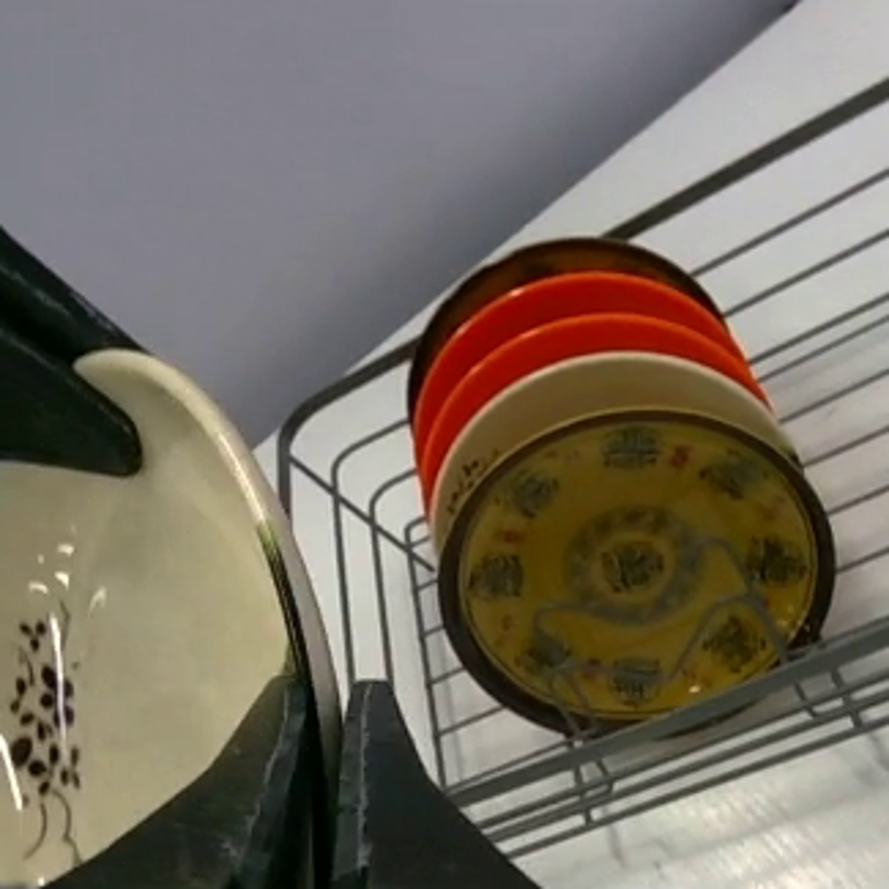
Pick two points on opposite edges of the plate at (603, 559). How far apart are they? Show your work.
Real size ~ 14.9 cm
Opposite edges: (448, 628), (817, 498)
Size in the image = sqrt((817 - 448)**2 + (628 - 498)**2) = 391 px
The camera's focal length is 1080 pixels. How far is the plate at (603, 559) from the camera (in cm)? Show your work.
Depth = focal length * real size / size in the image = 1080 * 14.9 / 391 = 41.2 cm
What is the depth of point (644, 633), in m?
0.439
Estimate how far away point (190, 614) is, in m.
0.201
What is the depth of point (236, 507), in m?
0.181
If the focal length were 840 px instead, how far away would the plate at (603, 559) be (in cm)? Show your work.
Depth = focal length * real size / size in the image = 840 * 14.9 / 391 = 32.0 cm
